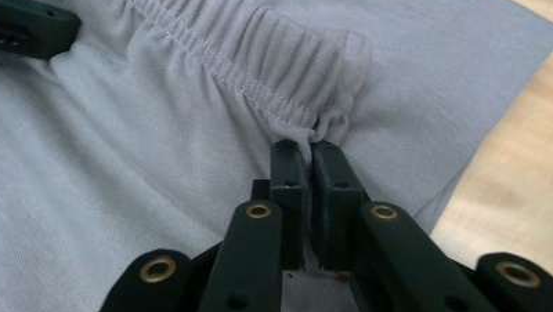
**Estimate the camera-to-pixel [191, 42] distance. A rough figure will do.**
about 11 centimetres

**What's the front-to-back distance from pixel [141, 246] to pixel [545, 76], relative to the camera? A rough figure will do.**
about 4 centimetres

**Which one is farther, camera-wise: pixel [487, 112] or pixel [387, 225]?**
pixel [487, 112]

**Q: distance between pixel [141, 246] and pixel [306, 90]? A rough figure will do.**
about 7 centimetres

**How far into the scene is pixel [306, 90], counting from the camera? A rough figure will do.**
about 10 centimetres

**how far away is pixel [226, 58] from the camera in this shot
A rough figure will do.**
about 11 centimetres

